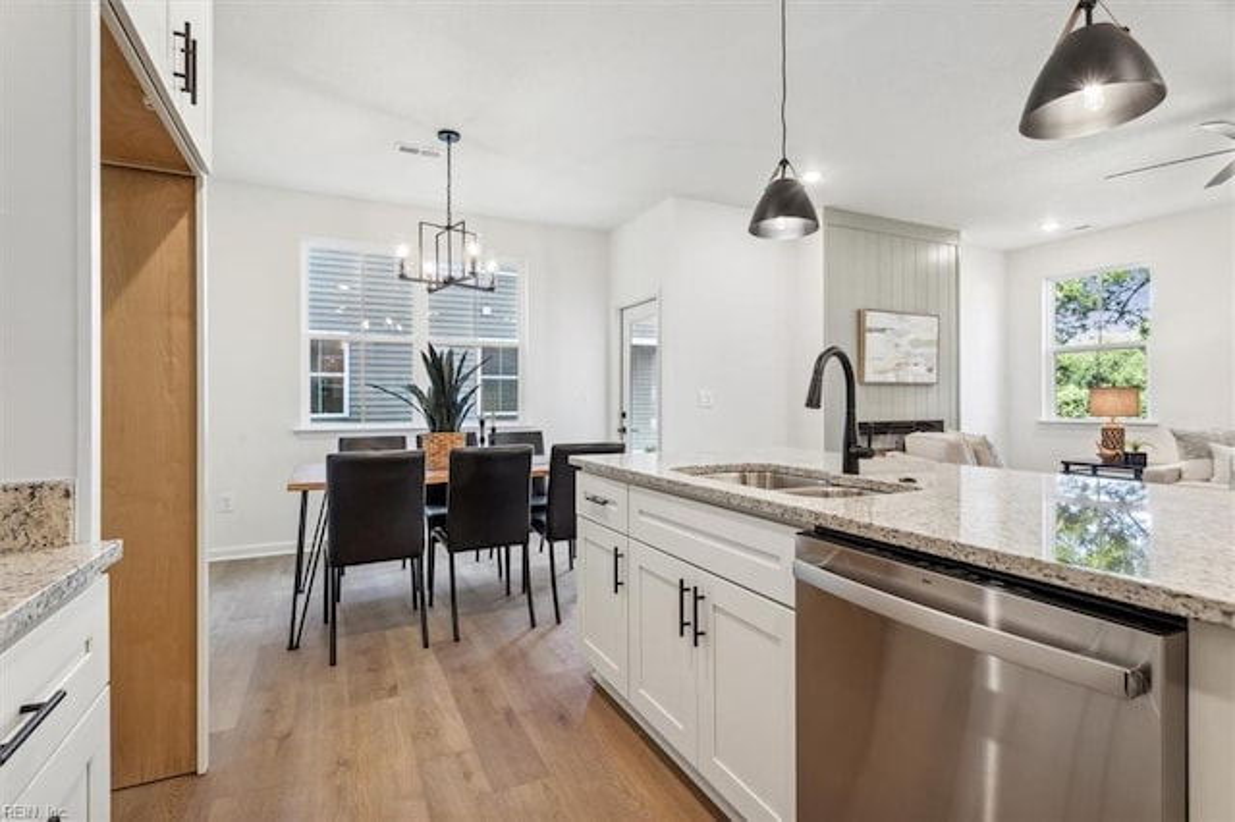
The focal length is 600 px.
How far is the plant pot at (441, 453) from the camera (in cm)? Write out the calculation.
Edge pixels: (420, 445), (466, 445)
Actual size ≈ 25.7 cm
Apparent size = 466 − 420 = 46 px
Distance = focal length × actual size / apparent size = 600 × 25.7 / 46 = 335.2 cm
